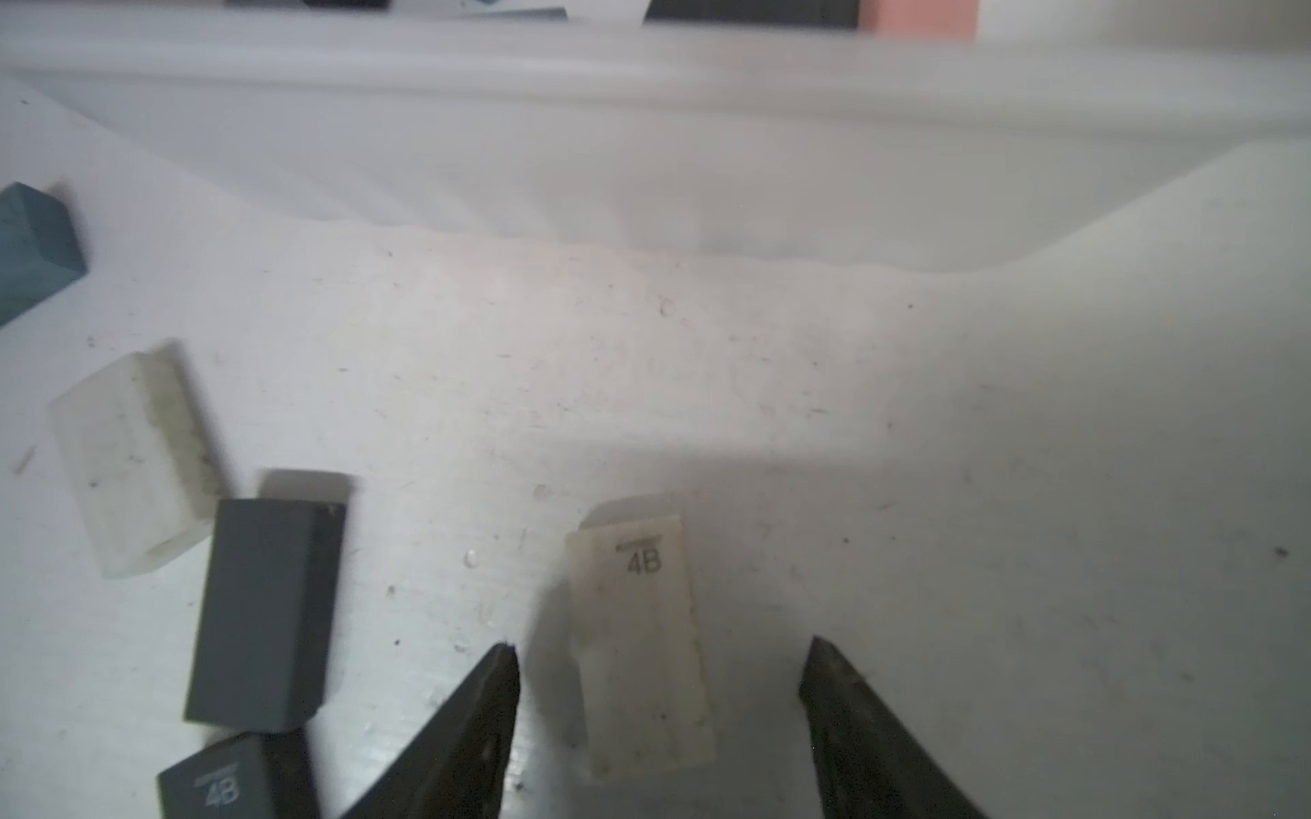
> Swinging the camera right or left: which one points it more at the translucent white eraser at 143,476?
left
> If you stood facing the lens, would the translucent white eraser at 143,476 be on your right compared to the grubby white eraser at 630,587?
yes
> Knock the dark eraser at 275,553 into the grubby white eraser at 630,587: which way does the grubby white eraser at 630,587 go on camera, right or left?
right
